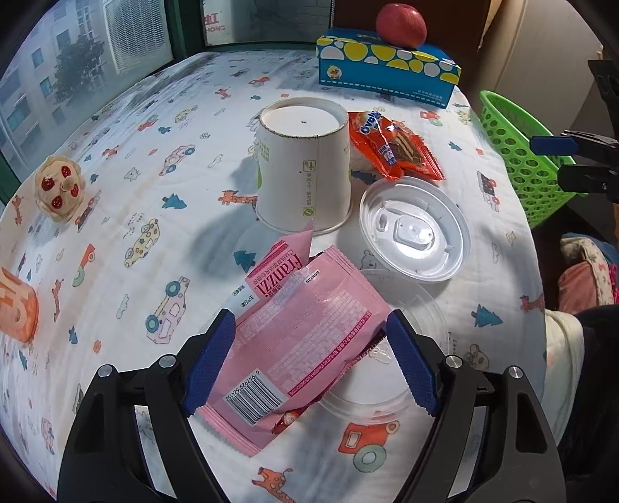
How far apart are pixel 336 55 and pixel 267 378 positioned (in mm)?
391

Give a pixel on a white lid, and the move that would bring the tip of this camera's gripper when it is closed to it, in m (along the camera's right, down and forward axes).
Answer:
(415, 231), offset (0.082, -0.050, 0.045)

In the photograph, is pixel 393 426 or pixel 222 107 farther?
pixel 222 107

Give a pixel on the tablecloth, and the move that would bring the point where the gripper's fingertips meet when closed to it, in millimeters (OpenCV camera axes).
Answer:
[115, 231], offset (-193, -53, 46)

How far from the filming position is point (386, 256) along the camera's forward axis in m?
0.168

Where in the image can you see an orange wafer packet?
[394,145]

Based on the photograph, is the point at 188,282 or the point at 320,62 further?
the point at 320,62

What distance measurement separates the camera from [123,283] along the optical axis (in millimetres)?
152

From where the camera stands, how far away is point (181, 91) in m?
0.335

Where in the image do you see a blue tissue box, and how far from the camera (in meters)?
[387,69], 0.270 meters

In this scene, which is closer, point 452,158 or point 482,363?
point 482,363

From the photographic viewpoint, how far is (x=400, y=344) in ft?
0.311

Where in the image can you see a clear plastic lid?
(387, 387)

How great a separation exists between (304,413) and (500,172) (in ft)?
1.113

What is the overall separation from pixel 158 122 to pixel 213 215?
0.247 metres

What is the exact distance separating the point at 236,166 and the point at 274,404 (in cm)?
20.6

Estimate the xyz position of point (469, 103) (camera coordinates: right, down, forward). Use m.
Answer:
(0.600, -0.557, 0.629)

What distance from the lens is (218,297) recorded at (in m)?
0.153

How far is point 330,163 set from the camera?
13.0 cm

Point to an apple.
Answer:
(401, 24)

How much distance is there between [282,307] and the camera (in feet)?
0.382

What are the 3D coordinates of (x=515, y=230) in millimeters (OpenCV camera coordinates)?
(217, -21, 184)

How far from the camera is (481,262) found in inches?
6.58
